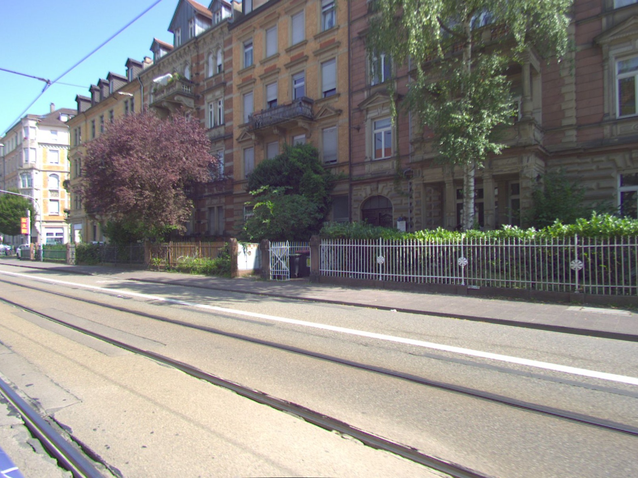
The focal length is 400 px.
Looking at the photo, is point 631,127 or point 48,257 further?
point 48,257

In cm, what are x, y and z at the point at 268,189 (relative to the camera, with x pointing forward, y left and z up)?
(2124, 270, 259)

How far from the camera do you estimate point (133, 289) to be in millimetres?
12171

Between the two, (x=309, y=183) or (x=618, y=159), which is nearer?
(x=618, y=159)

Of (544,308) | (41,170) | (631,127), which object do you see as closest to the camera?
(544,308)

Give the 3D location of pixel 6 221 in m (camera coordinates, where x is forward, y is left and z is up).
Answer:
(50.71, 41.98, 2.27)

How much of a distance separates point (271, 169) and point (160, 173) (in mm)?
5625

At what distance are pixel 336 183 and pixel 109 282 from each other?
11586mm

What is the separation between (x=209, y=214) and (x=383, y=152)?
1421cm

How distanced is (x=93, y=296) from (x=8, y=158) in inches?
2874

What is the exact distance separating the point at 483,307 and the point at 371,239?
191 inches

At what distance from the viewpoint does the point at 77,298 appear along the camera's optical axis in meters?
9.75

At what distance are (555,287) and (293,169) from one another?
13.0 meters

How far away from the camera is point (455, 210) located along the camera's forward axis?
15.1 metres

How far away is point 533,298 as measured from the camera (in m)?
9.54

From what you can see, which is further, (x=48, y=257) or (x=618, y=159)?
(x=48, y=257)

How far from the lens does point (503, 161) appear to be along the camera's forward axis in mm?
13894

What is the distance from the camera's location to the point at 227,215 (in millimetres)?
26468

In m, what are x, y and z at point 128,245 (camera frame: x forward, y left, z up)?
(23.18, 11.45, -0.38)

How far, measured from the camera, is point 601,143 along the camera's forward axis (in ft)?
44.8

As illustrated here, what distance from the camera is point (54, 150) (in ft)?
193

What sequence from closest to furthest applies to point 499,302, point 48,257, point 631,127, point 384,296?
point 499,302, point 384,296, point 631,127, point 48,257

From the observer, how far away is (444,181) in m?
16.9
